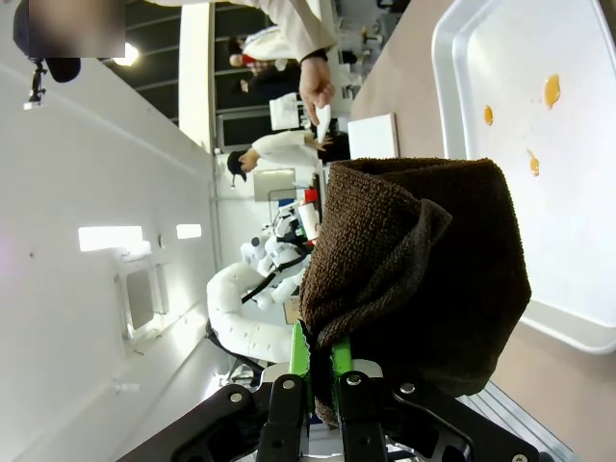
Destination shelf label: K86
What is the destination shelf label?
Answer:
K86
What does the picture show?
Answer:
A gripper with green fingertips holds a brown cloth beside a white tray with orange spots, with people and robotic equipment in the background.
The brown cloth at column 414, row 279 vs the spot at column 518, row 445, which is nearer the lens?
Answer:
The spot at column 518, row 445
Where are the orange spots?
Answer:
on the white tray
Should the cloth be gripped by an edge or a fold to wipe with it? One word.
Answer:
Fold
